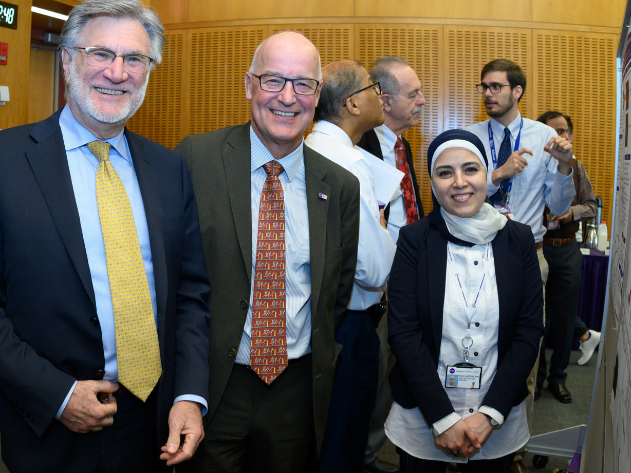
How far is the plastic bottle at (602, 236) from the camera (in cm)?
509.8
